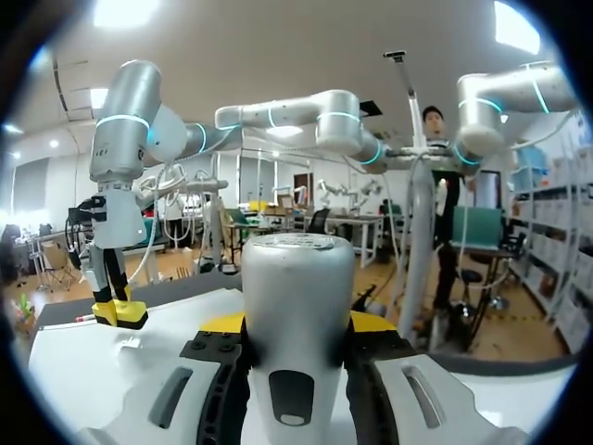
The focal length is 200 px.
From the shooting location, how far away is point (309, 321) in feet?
0.227

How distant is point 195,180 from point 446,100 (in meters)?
3.389

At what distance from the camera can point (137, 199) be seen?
1.026 meters

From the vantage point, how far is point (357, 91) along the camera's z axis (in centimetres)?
223.0

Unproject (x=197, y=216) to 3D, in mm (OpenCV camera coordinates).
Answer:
(-2431, -308, 4153)

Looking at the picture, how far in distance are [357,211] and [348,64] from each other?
7.776ft

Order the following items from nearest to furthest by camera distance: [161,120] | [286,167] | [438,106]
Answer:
[161,120], [438,106], [286,167]

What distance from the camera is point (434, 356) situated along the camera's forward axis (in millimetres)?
202

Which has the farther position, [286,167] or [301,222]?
[286,167]

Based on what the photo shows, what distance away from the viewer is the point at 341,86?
214.9 cm

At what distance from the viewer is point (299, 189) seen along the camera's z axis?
5173 millimetres

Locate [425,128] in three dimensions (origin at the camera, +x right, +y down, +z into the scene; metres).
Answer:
(1.045, -0.851, 1.245)

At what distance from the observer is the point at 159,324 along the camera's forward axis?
27.1cm

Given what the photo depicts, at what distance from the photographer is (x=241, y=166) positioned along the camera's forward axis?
483.2 centimetres

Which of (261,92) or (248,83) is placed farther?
(261,92)

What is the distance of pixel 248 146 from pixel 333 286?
497.6 centimetres

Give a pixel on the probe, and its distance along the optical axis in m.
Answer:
(296, 307), 0.068 m

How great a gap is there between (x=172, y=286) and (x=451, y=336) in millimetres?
1214
